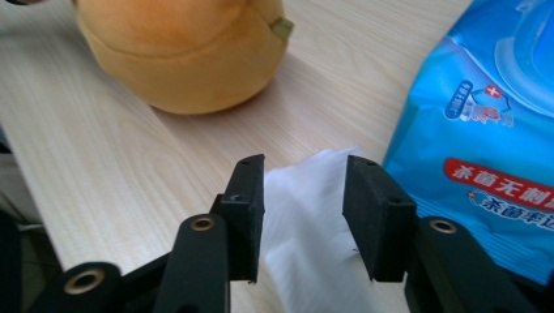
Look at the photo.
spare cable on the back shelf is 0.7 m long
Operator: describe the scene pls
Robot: A black two-finger gripper is over a light wood-look tabletop, with a thin white sheet between its fingers. A round orange soft-looking object sits at the upper left, and a blue package with Chinese text is on the right.
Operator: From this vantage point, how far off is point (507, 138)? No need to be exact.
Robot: Roughly 11 centimeters.
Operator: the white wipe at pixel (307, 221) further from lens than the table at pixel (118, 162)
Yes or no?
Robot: No.
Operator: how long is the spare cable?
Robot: 0.7 m
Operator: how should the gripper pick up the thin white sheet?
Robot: pinch it gently, don't tug
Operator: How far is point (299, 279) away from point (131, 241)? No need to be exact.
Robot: That's roughly 9 centimeters.
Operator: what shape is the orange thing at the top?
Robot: roundish, like a ball
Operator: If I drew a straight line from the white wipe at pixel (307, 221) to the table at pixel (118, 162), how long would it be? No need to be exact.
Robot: It comes to 13 centimeters.
